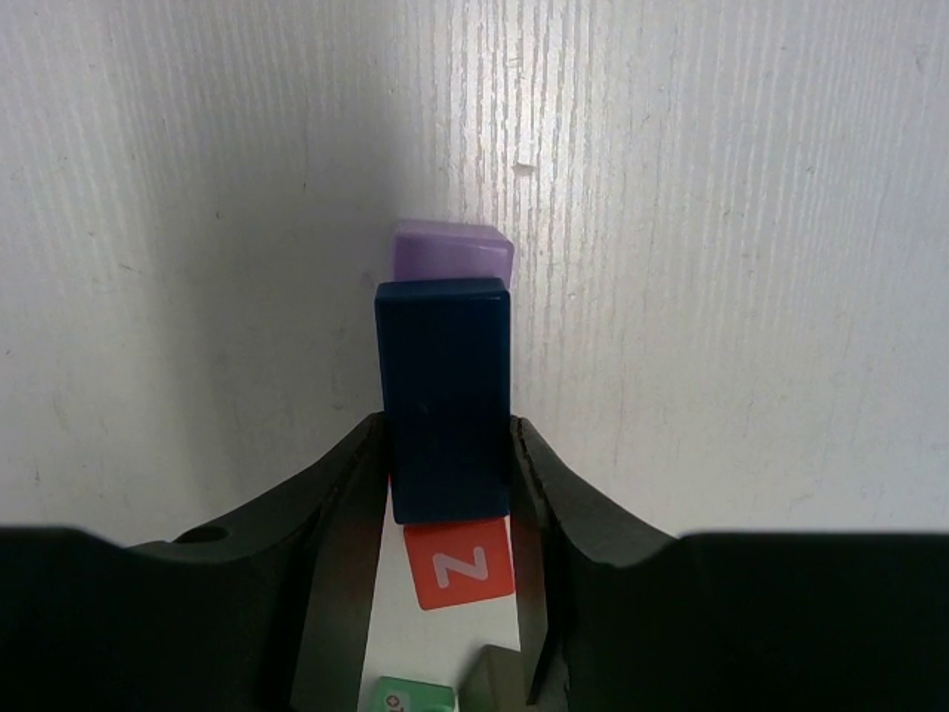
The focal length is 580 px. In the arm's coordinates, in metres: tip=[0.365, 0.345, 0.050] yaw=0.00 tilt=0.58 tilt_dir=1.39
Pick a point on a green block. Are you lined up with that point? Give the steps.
Green block: pixel (409, 690)
Spot straight below the gripper: (450, 429)
Gap right in the image: about -0.013 m
Gap up in the image: about -0.123 m
Image right, in the arm's axes = (cos(yaw), sin(yaw)) = (cos(0.00), sin(0.00)) = (1.000, 0.000)
Image up, in the arm's axes = (-sin(yaw), cos(yaw)) = (0.000, 1.000)
Move = gap right * image right + gap up * image up = -0.013 * (1.000, 0.000) + (-0.123) * (0.000, 1.000) = (-0.013, -0.123) m
New position = tip + move = (0.365, 0.345) + (-0.013, -0.123) = (0.352, 0.222) m
Distance to move = sqrt((-0.013)^2 + (-0.123)^2) = 0.124 m
Lined up (within 0.02 m)? 0.124 >= 0.02, so no
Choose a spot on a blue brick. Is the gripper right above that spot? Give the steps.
Blue brick: pixel (442, 333)
Spot straight below the gripper: (450, 429)
Gap right in the image: about -0.002 m
Gap up in the image: about 0.028 m
Image right, in the arm's axes = (cos(yaw), sin(yaw)) = (cos(0.00), sin(0.00)) = (1.000, 0.000)
Image up, in the arm's axes = (-sin(yaw), cos(yaw)) = (0.000, 1.000)
Move = gap right * image right + gap up * image up = -0.002 * (1.000, 0.000) + 0.028 * (0.000, 1.000) = (-0.002, 0.028) m
New position = tip + move = (0.365, 0.345) + (-0.002, 0.028) = (0.363, 0.373) m
Distance to move = sqrt((-0.002)^2 + 0.028^2) = 0.028 m
Lined up (within 0.02 m)? 0.028 >= 0.02, so no
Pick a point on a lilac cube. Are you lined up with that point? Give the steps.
Lilac cube: pixel (430, 251)
Spot straight below the gripper: (450, 429)
Gap right in the image: about -0.004 m
Gap up in the image: about 0.044 m
Image right, in the arm's axes = (cos(yaw), sin(yaw)) = (cos(0.00), sin(0.00)) = (1.000, 0.000)
Image up, in the arm's axes = (-sin(yaw), cos(yaw)) = (0.000, 1.000)
Move = gap right * image right + gap up * image up = -0.004 * (1.000, 0.000) + 0.044 * (0.000, 1.000) = (-0.004, 0.044) m
New position = tip + move = (0.365, 0.345) + (-0.004, 0.044) = (0.361, 0.389) m
Distance to move = sqrt((-0.004)^2 + 0.044^2) = 0.044 m
Lined up (within 0.02 m)? 0.044 >= 0.02, so no
